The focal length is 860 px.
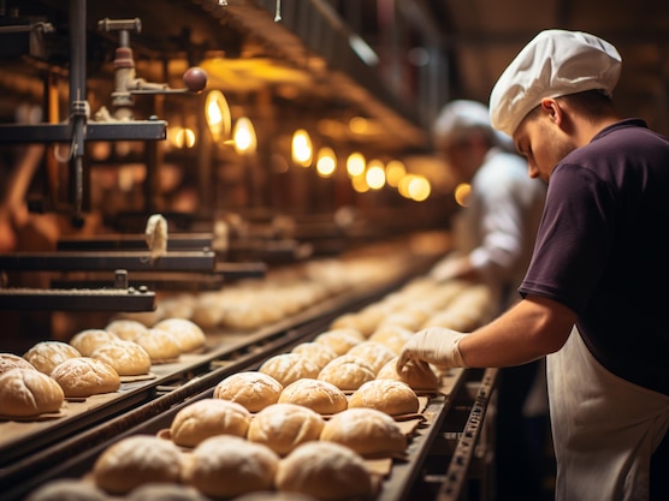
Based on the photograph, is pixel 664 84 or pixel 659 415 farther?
pixel 664 84

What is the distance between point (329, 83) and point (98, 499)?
3865 millimetres

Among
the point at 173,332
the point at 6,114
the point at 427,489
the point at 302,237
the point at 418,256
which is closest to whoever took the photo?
the point at 427,489

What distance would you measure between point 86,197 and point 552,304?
223 centimetres

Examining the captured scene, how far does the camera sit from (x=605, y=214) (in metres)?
2.26

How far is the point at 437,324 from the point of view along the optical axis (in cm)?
426

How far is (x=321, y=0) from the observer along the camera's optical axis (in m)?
4.26

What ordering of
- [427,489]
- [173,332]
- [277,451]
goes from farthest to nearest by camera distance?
[173,332], [427,489], [277,451]

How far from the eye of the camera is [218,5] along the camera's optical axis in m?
3.16

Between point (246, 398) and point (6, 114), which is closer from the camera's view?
point (246, 398)

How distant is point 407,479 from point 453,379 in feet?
4.19

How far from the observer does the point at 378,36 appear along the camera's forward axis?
38.1 feet

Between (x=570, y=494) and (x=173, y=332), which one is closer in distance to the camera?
(x=570, y=494)

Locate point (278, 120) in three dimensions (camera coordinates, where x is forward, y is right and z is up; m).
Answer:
(6.35, -0.41, 0.96)

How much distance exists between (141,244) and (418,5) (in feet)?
20.3

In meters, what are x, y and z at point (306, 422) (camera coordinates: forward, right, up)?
(2.20, -0.07, -0.44)

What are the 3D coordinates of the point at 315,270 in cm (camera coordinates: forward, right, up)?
(800, -17, -19)

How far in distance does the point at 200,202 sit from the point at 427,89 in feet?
21.4

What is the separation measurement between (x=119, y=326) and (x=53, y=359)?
0.80 m

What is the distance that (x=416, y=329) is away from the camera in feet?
13.8

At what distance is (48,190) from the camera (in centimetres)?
368

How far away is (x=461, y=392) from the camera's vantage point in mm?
3459

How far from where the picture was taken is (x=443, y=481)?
2.05 m
